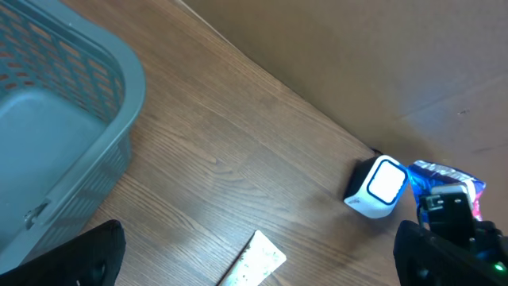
Q1. How far is the grey plastic basket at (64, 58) displaced sideways from the gripper fingers? Use centimeters.
A1. 23.2 to the left

Q2. Determine the axial distance between the fingertips and the grey plastic basket. Use centimeters.
A2. 25.2

